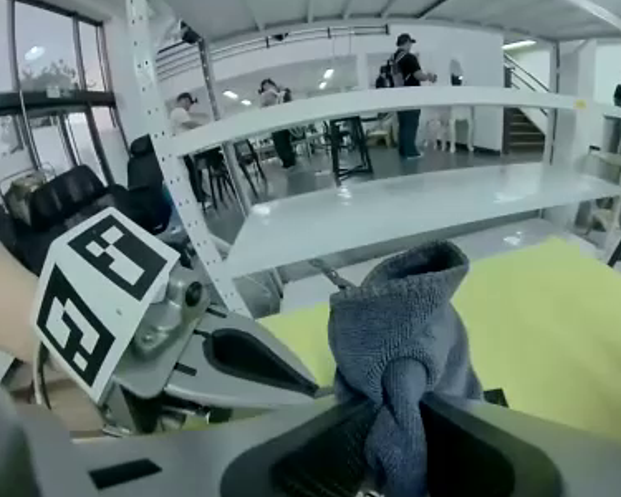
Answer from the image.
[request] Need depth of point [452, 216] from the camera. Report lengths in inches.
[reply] 29.1 inches
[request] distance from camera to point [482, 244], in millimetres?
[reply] 1261 millimetres
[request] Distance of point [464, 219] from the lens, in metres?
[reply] 0.738 metres
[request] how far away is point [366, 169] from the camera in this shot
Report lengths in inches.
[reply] 122.2 inches
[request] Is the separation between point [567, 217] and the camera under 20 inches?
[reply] No
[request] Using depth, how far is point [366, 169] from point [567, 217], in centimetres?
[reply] 234.6 centimetres
